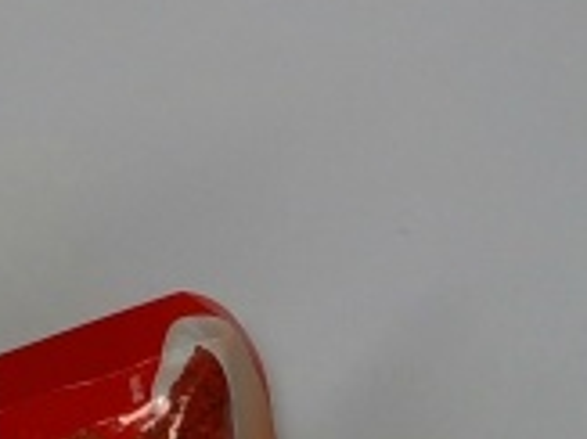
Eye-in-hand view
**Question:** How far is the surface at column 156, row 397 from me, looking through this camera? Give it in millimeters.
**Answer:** Roughly 133 mm

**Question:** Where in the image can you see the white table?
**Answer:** column 372, row 84

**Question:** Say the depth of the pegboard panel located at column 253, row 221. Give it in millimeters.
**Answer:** I can't tell, because I don't see any pegboard panel.

